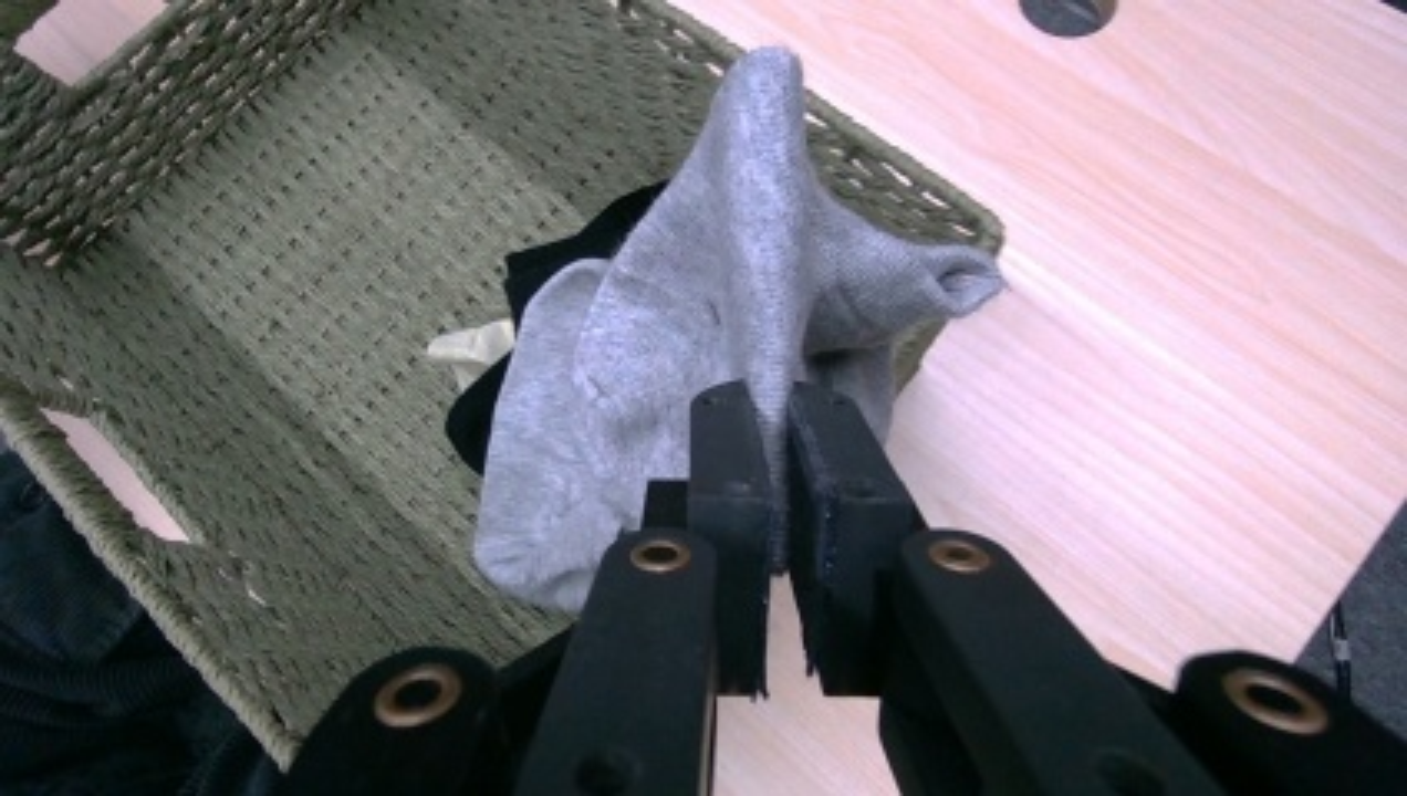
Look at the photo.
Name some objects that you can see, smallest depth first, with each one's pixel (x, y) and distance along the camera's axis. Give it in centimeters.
black cloth: [529, 270]; 34.2 cm
black cloth: [94, 698]; 34.4 cm
green woven basket: [237, 247]; 38.1 cm

